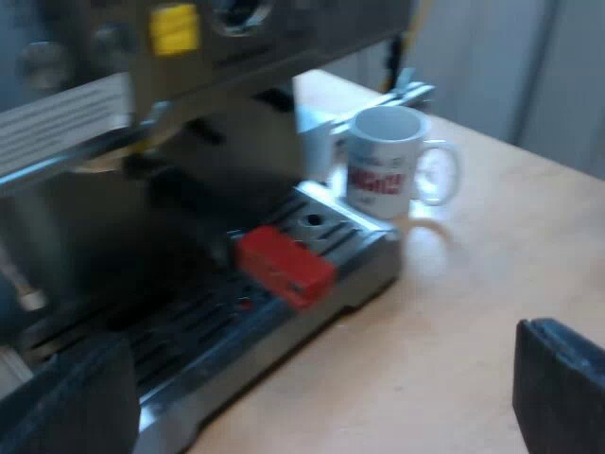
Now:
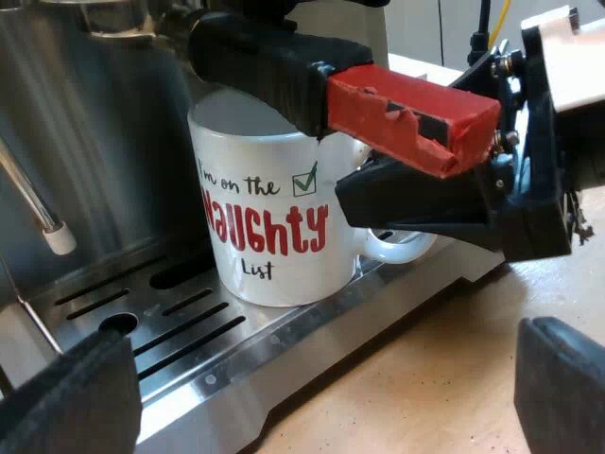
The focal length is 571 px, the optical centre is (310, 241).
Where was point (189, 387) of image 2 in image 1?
[143, 411]
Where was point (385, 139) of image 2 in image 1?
[270, 285]
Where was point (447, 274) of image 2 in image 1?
[332, 305]
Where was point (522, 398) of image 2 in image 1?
on the gripper
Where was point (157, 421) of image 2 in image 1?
hidden
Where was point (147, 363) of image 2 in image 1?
hidden
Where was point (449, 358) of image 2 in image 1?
[332, 368]
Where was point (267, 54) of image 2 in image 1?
[197, 216]
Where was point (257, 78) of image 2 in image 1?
[191, 227]
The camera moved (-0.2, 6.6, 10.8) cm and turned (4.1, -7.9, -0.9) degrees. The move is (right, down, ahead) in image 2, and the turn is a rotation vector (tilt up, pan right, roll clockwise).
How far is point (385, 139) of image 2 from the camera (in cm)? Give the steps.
In image 1: (270, 285)
Lens distortion: small
Corrected for the turn = (270, 285) rotated by (-4.1, 7.9, 0.9) degrees = (348, 326)
Parallax in y = 326 - 139 = 187 px
Pixels from centre = 326 - 241 = 85 px
Depth = (focal length * move down - pixels from centre * move ahead) / parallax = (571 * 6.6 - 85 * 10.8) / 187 = (3768.6 - 918) / 187 = 2850.6 / 187 = 15.2 cm
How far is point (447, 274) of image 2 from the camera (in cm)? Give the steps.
In image 1: (332, 305)
Lens distortion: small
Corrected for the turn = (332, 305) rotated by (-4.1, 7.9, 0.9) degrees = (411, 349)
Parallax in y = 349 - 274 = 75 px
Pixels from centre = 349 - 241 = 108 px
Depth = (focal length * move down - pixels from centre * move ahead) / parallax = (571 * 6.6 - 108 * 10.8) / 75 = (3768.6 - 1166.4) / 75 = 2602.2 / 75 = 34.7 cm
